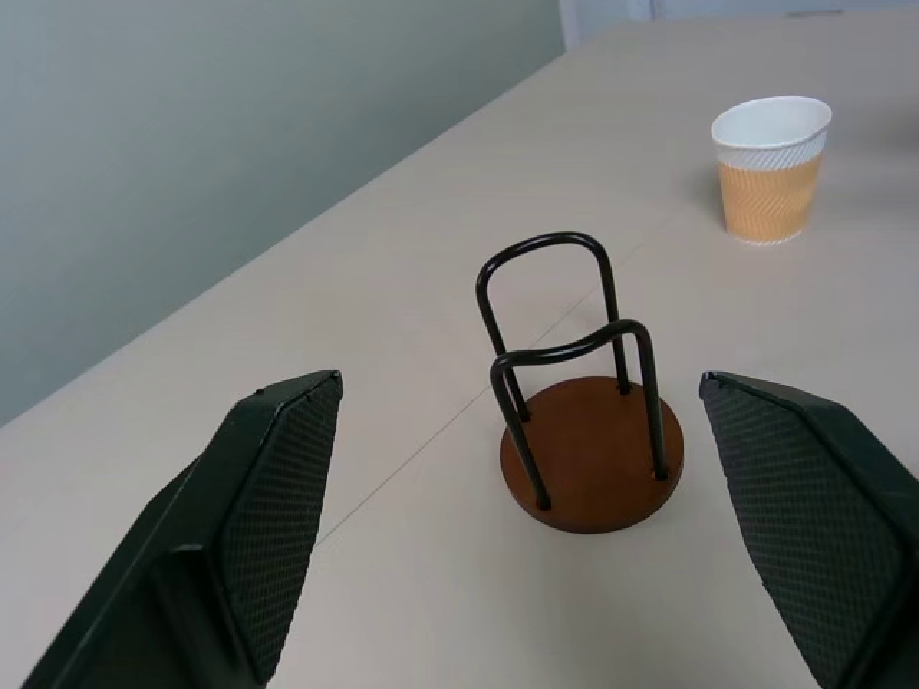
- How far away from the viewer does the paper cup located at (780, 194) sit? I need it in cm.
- 37.7 centimeters.
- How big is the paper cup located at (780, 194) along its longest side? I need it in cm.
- 10.0 centimeters.
